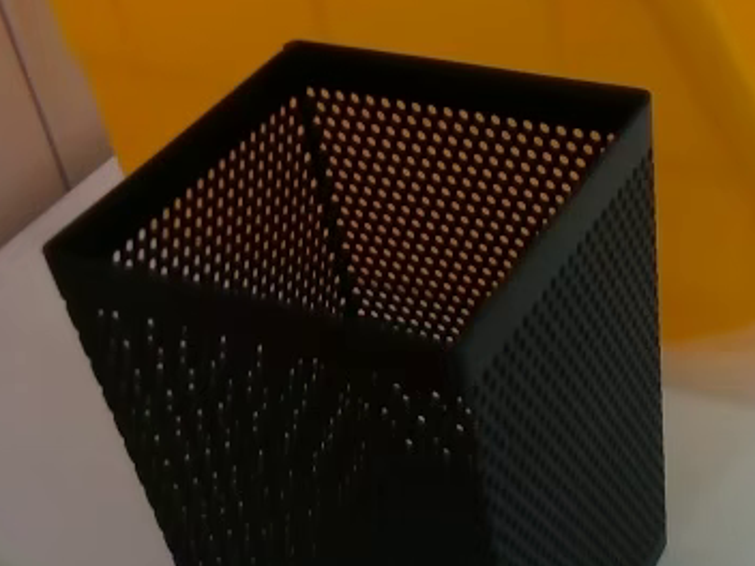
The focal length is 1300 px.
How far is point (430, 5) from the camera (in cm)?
28.7
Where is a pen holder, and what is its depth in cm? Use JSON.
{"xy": [387, 479], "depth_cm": 19.7}
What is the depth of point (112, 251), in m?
0.207
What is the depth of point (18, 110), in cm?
40.8
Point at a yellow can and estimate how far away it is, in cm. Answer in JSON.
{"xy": [749, 69], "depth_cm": 26.5}
